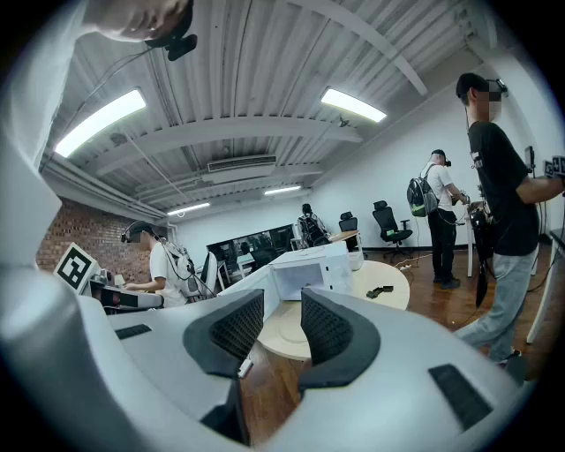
Q1. Distance of the spot at pixel (315,135) from the lens? Report lengths in cm. Tell me briefly.
A1. The spot at pixel (315,135) sits about 217 cm away.

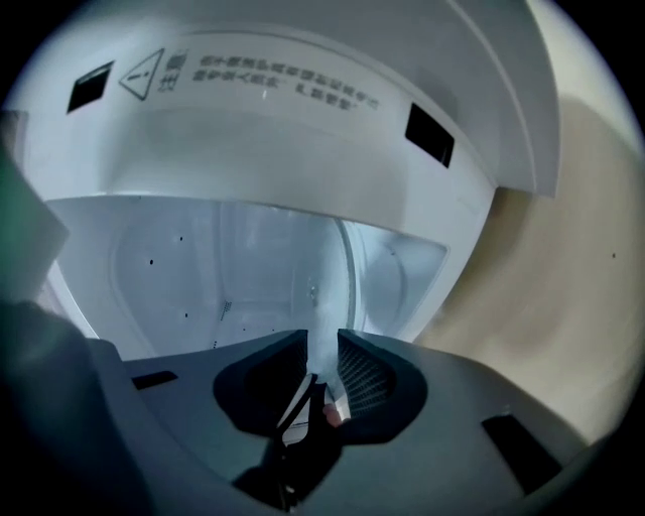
Q2. Distance of the spot at pixel (249,334) from the lens? Report lengths in cm. Tell me briefly.
A2. The spot at pixel (249,334) sits about 29 cm away.

